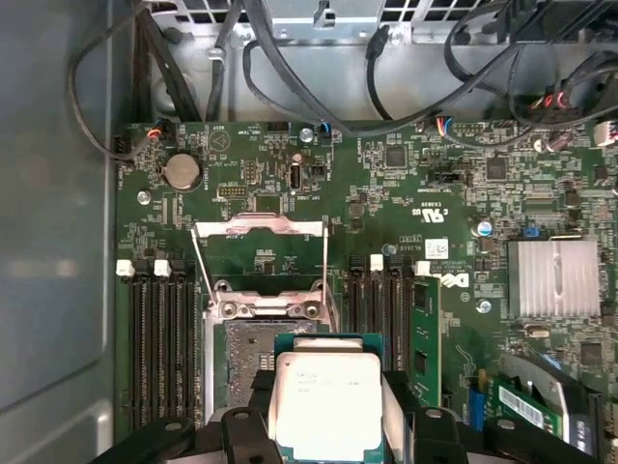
distance from camera to the silver heatsink in meters? Round it. Answer: 0.21
Find the true width of the silver heatsink. Use meters. Round it. Answer: 0.05
